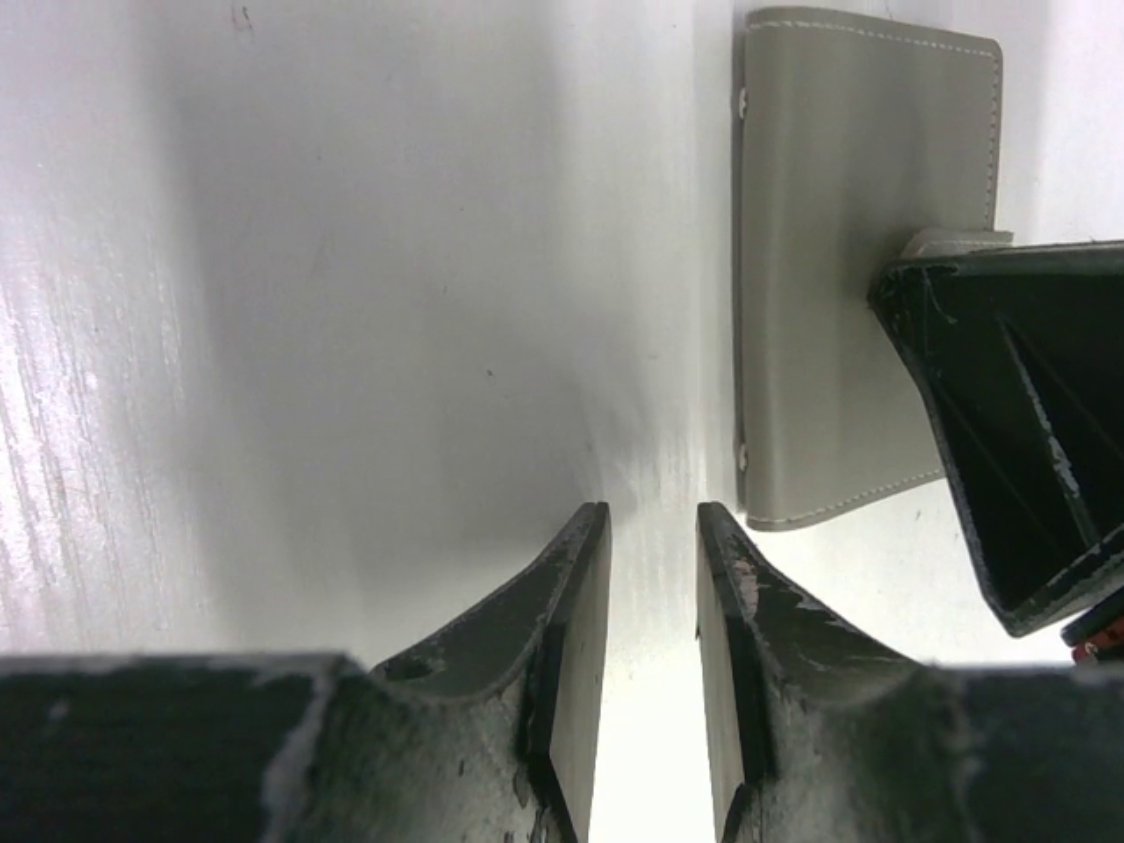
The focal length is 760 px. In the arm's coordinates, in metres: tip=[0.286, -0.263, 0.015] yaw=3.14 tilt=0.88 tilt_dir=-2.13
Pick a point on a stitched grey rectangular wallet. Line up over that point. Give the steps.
Stitched grey rectangular wallet: pixel (873, 92)
Spot straight below the gripper: (625, 507)
Error right in the picture ≈ 0.055 m
Error up in the picture ≈ 0.085 m
Picture right, in the arm's axes = (cos(yaw), sin(yaw)) = (cos(3.14), sin(3.14)) = (-1.000, 0.002)
Picture up, in the arm's axes = (-sin(yaw), cos(yaw)) = (-0.002, -1.000)
Move = error right × picture right + error up × picture up = 0.055 × (-1.000, 0.002) + 0.085 × (-0.002, -1.000) = (-0.055, -0.085) m
Goal = tip + move = (0.286, -0.263) + (-0.055, -0.085) = (0.231, -0.348) m
Distance to move = √((-0.055)² + (-0.085)²) = 0.101 m
Lined up already (within 0.02 m)? 0.101 ≥ 0.02, so no
